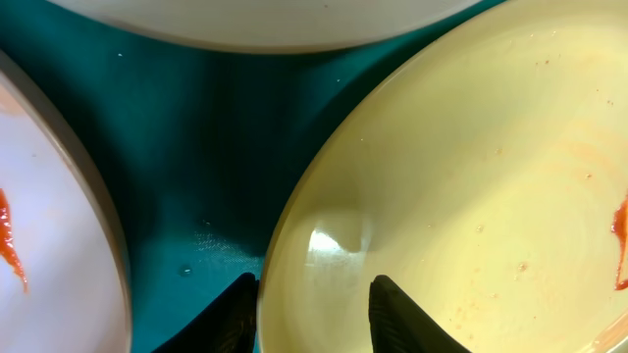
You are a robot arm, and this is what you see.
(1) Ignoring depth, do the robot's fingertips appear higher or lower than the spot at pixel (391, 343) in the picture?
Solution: higher
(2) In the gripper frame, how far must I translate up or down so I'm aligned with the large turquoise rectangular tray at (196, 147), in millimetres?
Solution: 40 millimetres up
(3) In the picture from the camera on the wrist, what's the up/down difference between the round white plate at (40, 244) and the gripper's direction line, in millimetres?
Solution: 13 millimetres up
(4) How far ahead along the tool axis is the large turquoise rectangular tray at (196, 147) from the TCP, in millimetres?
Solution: 15 millimetres
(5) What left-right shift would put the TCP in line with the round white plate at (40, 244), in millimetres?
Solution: 80 millimetres left
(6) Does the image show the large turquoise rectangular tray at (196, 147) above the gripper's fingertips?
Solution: yes
